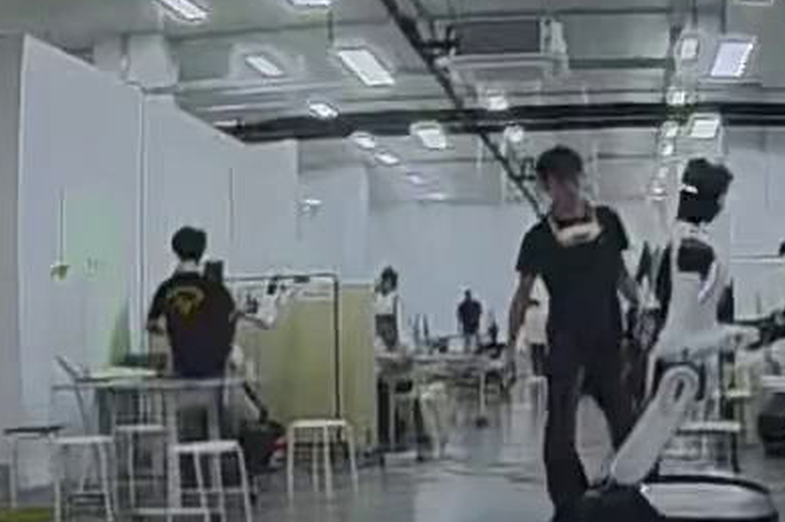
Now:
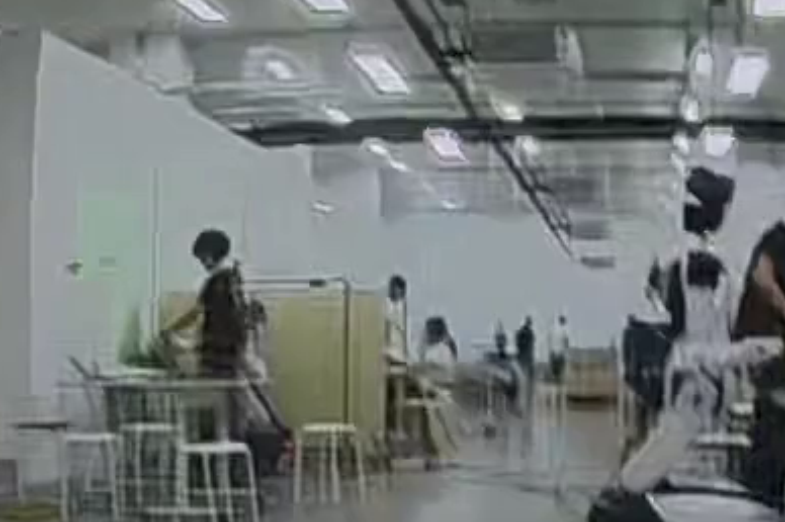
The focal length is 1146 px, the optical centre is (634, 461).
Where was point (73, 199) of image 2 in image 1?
[60, 201]
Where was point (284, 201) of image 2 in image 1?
[272, 197]
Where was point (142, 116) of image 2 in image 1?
[126, 116]
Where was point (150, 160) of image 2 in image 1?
[136, 160]
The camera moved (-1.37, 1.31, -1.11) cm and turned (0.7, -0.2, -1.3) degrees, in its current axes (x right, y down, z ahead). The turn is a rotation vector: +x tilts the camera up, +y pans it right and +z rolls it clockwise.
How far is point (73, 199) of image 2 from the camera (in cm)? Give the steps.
In image 1: (60, 201)
Lens distortion: too large to triangulate
Depth ≈ 648.1 cm
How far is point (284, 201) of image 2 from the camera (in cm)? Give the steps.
In image 1: (272, 197)
Lens distortion: too large to triangulate
Depth ≈ 701.4 cm
